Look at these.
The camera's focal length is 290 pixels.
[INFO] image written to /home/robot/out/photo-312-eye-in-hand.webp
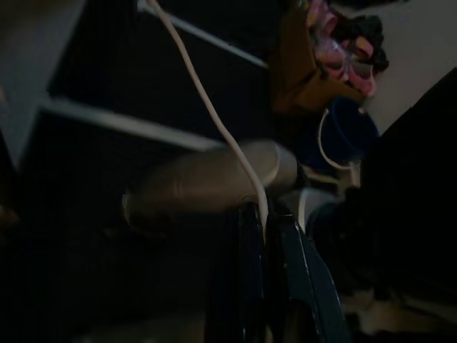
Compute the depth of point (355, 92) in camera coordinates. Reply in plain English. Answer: 1.22m from the camera.
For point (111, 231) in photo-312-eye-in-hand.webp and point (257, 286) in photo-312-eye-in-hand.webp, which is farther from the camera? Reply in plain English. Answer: Point (111, 231) in photo-312-eye-in-hand.webp lies farther out.
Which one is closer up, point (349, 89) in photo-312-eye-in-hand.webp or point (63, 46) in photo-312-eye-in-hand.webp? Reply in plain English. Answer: Should be point (63, 46) in photo-312-eye-in-hand.webp.
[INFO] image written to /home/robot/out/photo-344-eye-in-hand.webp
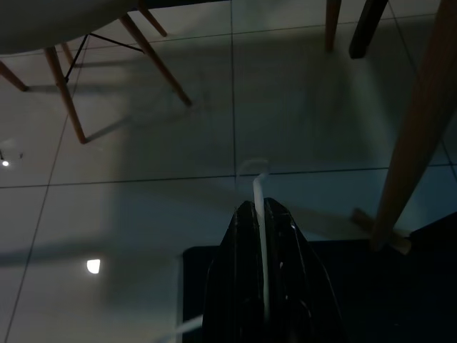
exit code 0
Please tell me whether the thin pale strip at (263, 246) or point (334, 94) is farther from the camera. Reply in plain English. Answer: Point (334, 94) lies farther out.
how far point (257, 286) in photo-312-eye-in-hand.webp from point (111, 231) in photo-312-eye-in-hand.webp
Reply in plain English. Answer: Straight line: 0.88m.
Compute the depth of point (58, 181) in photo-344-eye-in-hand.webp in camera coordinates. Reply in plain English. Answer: The depth is 0.86m.
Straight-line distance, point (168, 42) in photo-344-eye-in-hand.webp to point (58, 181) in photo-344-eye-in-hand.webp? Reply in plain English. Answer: roughly 0.63m
